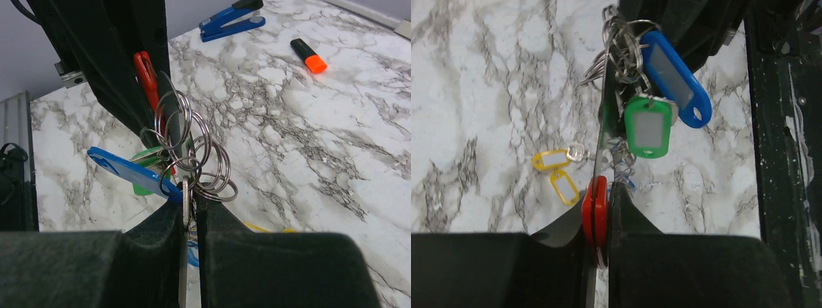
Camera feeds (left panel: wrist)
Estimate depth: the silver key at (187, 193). Roughly 11.5 cm from the viewpoint.
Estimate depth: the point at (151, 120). Roughly 15.5 cm from the viewpoint.
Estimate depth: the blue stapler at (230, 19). Roughly 54.6 cm from the viewpoint.
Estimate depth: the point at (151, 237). Roughly 7.0 cm from the viewpoint.
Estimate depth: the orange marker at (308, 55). Roughly 45.7 cm from the viewpoint.
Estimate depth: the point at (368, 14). Roughly 52.9 cm from the viewpoint.
